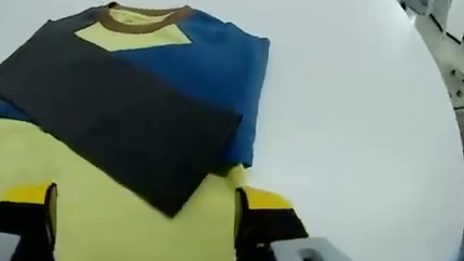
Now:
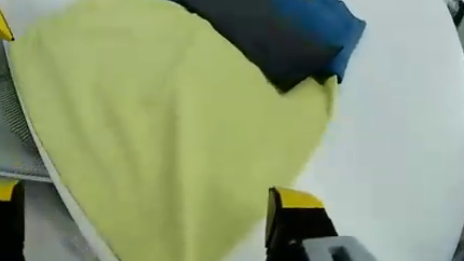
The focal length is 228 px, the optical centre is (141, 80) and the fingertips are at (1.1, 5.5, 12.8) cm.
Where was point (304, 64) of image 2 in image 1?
[196, 157]
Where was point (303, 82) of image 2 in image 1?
[200, 187]
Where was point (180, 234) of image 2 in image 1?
out of view
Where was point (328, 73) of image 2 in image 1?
[231, 164]
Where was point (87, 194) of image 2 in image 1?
out of view
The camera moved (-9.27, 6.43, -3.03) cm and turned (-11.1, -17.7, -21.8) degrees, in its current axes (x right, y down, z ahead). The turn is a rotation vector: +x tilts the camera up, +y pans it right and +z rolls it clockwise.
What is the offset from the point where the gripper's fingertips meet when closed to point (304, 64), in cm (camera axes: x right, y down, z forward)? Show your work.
Match in image 1: (196, 157)
Lens distortion: too large to triangulate
Depth by eye ≈ 17.9 cm
Right of the camera ≈ 15.8 cm
Down from the camera ≈ -1.6 cm
Offset = (right, down, depth) − fingertips = (15.8, -1.6, 17.9) − (1.1, 5.5, 12.8) = (14.7, -7.1, 5.1) cm
Would the fingertips close on that exact spot? no
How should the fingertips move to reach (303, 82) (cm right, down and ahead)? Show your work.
Match in image 1: (200, 187)
Lens distortion: too large to triangulate
Depth by eye ≈ 17.6 cm
Right of the camera ≈ 15.3 cm
Down from the camera ≈ 0.2 cm
Offset = (right, down, depth) − fingertips = (15.3, 0.2, 17.6) − (1.1, 5.5, 12.8) = (14.2, -5.3, 4.8) cm
Would the fingertips close on that exact spot? no
